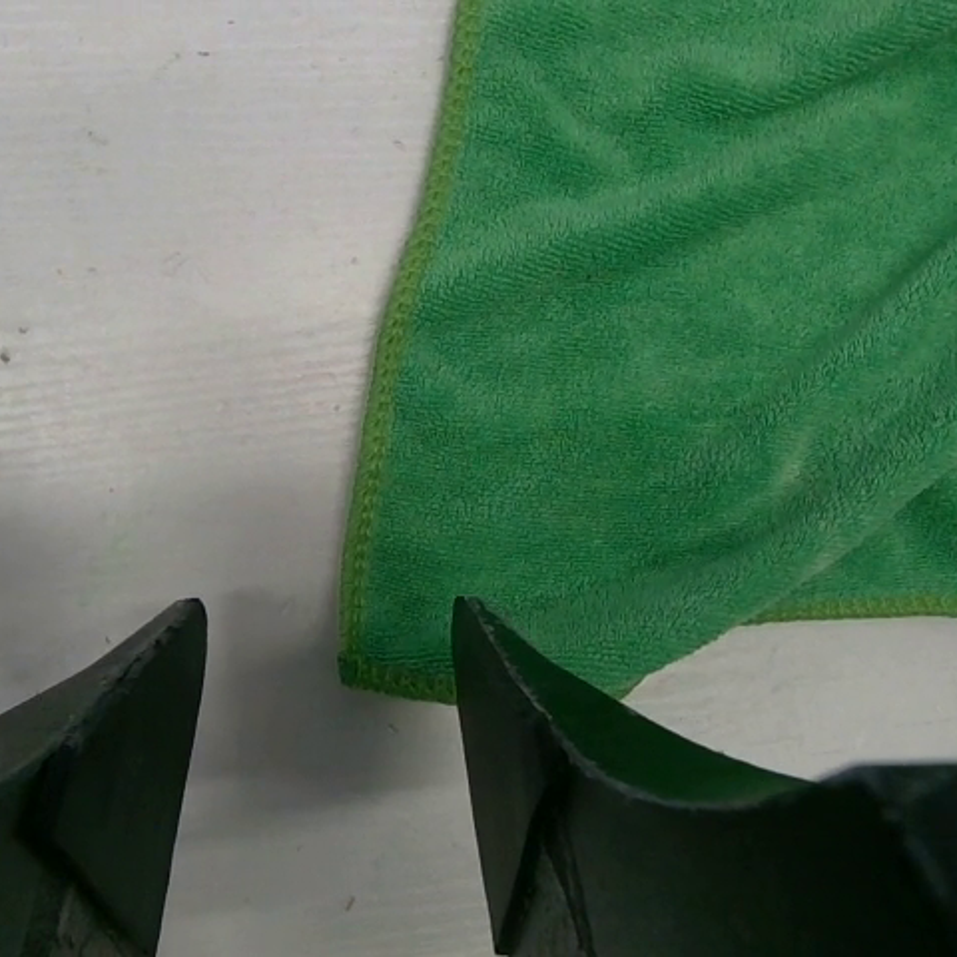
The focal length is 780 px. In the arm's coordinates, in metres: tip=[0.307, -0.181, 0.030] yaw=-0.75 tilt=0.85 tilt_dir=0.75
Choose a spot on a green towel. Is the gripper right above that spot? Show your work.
Green towel: at (686, 387)
Where the gripper would land: (326, 598)
Error right in the picture ≈ 0.081 m
Error up in the picture ≈ 0.047 m
Picture right, in the arm's axes = (cos(yaw), sin(yaw)) = (cos(-0.75), sin(-0.75)) = (0.732, -0.682)
Picture up, in the arm's axes = (-sin(yaw), cos(yaw)) = (0.682, 0.732)
Move = error right × picture right + error up × picture up = 0.081 × (0.732, -0.682) + 0.047 × (0.682, 0.732) = (0.091, -0.021) m
Goal = tip + move = (0.307, -0.181) + (0.091, -0.021) = (0.398, -0.202) m
Distance to move = √(0.091² + (-0.021)²) = 0.093 m
Lined up (within 0.02 m)? 0.093 ≥ 0.02, so no
